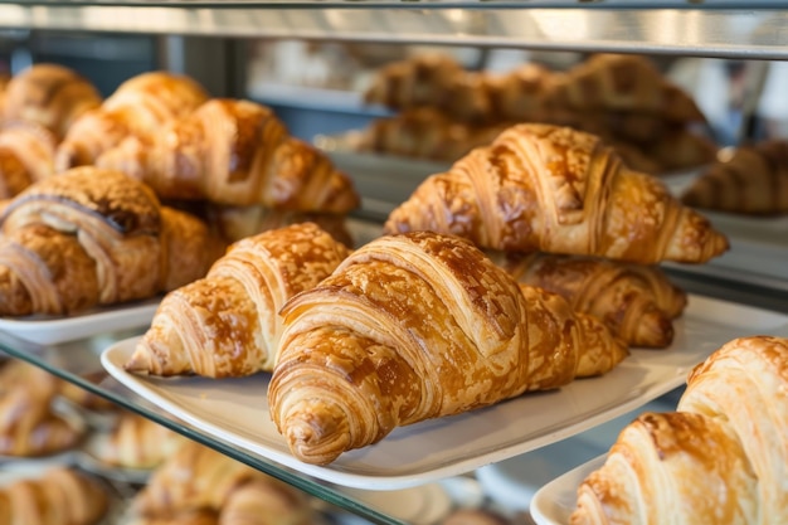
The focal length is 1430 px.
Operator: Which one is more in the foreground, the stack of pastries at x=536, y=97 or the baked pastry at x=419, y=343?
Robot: The baked pastry
